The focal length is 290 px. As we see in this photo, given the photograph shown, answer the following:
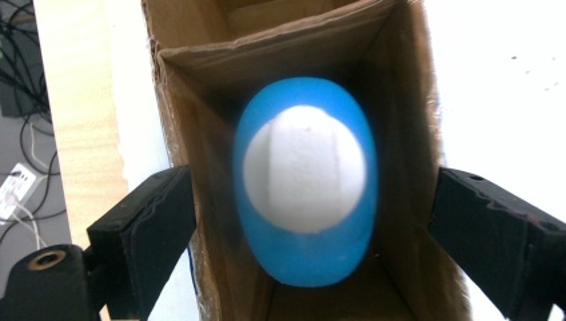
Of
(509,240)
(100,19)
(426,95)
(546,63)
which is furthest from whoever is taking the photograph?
(100,19)

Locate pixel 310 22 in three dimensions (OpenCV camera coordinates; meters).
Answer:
(0.010, -0.052, 0.108)

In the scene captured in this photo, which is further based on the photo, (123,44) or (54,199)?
(54,199)

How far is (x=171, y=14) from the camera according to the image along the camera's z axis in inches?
5.09

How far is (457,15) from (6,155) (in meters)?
1.376

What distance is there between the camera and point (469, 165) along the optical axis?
256 mm

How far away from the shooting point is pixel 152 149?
0.932ft

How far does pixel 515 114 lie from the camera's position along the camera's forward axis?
25.2 centimetres

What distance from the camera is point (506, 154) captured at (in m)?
0.254

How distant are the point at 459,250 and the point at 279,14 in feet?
0.809

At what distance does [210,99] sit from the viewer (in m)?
0.153

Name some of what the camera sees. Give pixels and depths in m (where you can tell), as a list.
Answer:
- bottle (305, 181)
- cardboard box (200, 74): 0.130 m

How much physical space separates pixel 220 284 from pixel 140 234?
6.9 centimetres

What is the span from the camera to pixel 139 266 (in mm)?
64

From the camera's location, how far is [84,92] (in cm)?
30.5

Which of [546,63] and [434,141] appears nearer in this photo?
[434,141]

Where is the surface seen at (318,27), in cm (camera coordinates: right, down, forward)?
(1.3, -5.1, 11.1)

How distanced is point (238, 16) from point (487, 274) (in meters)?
0.266
